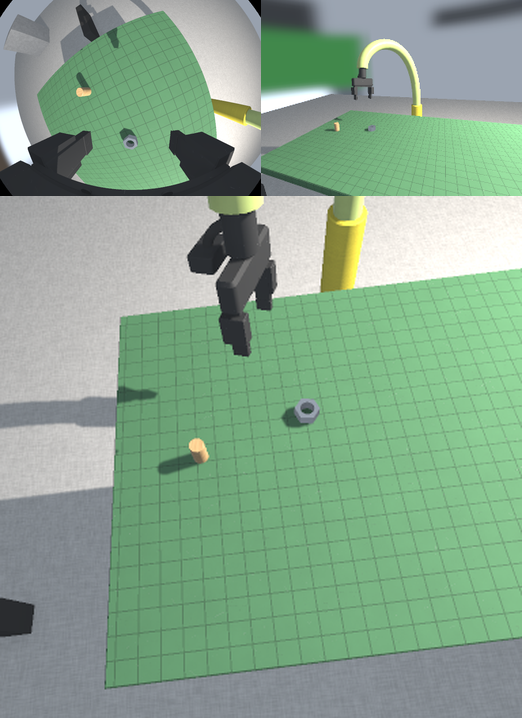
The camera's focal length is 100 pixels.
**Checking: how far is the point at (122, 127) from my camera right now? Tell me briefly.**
The camera is 27.5 cm from the point at (122, 127).

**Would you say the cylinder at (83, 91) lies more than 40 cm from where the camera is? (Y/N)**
N

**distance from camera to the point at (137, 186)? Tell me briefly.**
Close to 29.6 cm.

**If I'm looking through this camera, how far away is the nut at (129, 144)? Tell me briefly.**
The nut at (129, 144) sits about 26.8 cm away.

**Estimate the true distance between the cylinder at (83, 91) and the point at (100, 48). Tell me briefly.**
Estimated: 14.4 cm.

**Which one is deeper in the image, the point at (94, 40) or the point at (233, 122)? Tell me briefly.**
The point at (233, 122) is the more distant one.

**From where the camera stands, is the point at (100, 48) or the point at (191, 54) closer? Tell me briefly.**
That would be the point at (191, 54).

